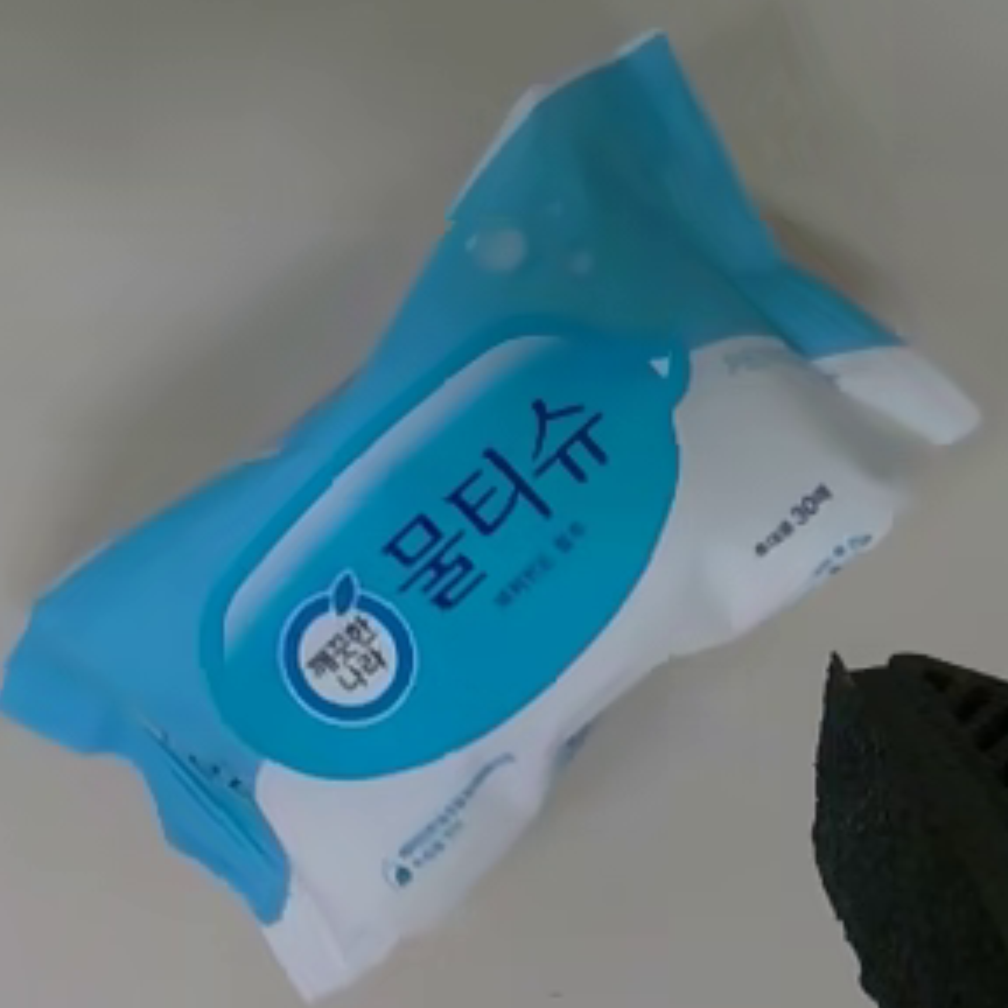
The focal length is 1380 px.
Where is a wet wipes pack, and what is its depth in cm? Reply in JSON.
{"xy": [621, 435], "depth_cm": 19.8}
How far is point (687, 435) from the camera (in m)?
0.198
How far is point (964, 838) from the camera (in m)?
0.089
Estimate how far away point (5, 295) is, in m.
0.256
